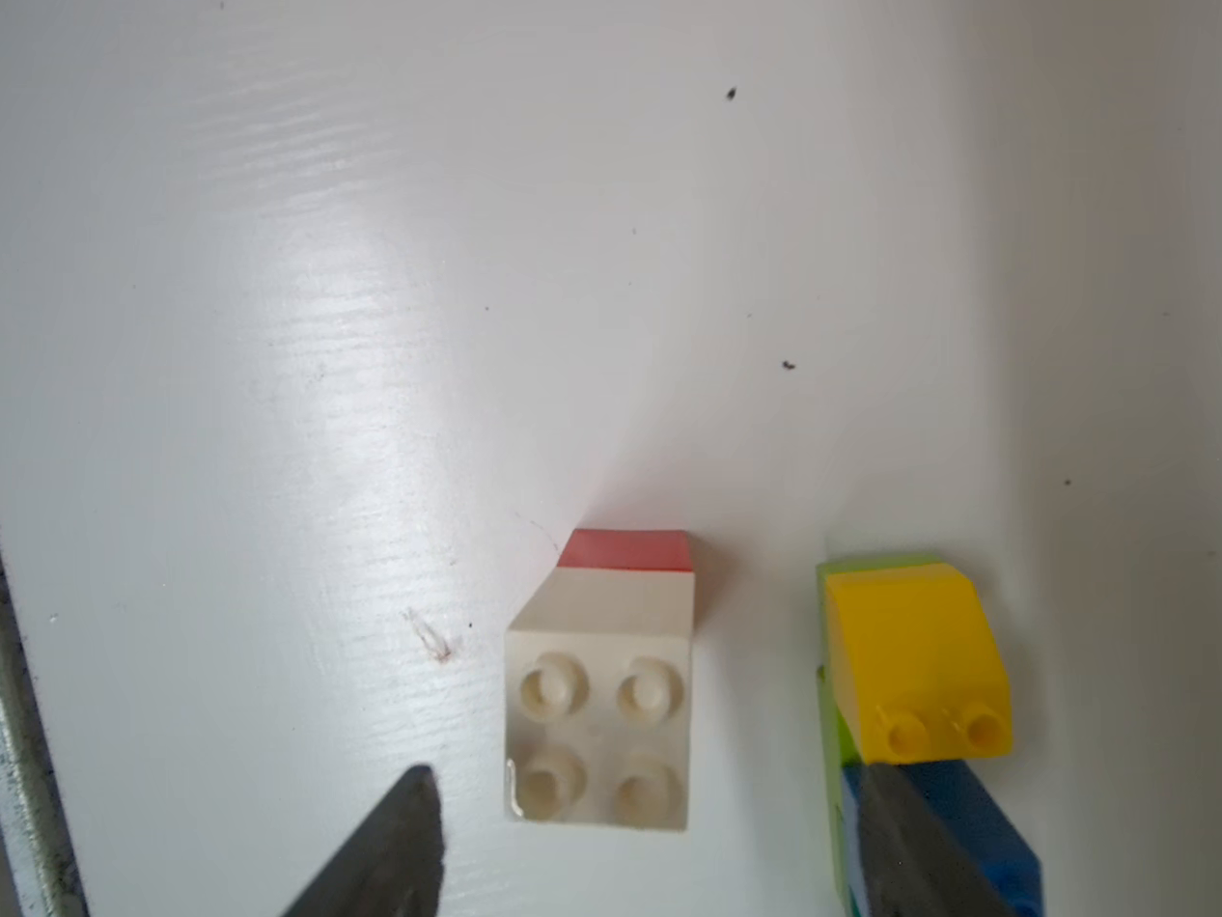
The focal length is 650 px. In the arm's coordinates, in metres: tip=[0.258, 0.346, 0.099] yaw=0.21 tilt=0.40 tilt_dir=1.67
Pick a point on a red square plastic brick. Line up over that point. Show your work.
Red square plastic brick: pixel (600, 549)
Spot straight below the gripper: (661, 770)
Error right in the picture ≈ -0.011 m
Error up in the picture ≈ 0.022 m
Picture right, in the arm's axes = (cos(yaw), sin(yaw)) = (cos(0.21), sin(0.21)) = (0.978, 0.208)
Picture up, in the arm's axes = (-sin(yaw), cos(yaw)) = (-0.208, 0.978)
Move = error right · picture right + error up · picture up = -0.011 · (0.978, 0.208) + 0.022 · (-0.208, 0.978) = (-0.015, 0.019) m
Goal = tip + move = (0.258, 0.346) + (-0.015, 0.019) = (0.243, 0.365) m
Length of the move = √((-0.015)² + 0.019²) = 0.024 m
Lined up before the move (within 0.02 m)? 0.024 ≥ 0.02, so no
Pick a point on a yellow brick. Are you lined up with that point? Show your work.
Yellow brick: pixel (915, 665)
Spot straight below the gripper: (661, 770)
Error right in the picture ≈ 0.057 m
Error up in the picture ≈ 0.004 m
Picture right, in the arm's axes = (cos(yaw), sin(yaw)) = (cos(0.21), sin(0.21)) = (0.978, 0.208)
Picture up, in the arm's axes = (-sin(yaw), cos(yaw)) = (-0.208, 0.978)
Move = error right · picture right + error up · picture up = 0.057 · (0.978, 0.208) + 0.004 · (-0.208, 0.978) = (0.055, 0.016) m
Goal = tip + move = (0.258, 0.346) + (0.055, 0.016) = (0.313, 0.362) m
Length of the move = √(0.055² + 0.016²) = 0.057 m
Lined up (within 0.02 m)? 0.057 ≥ 0.02, so no
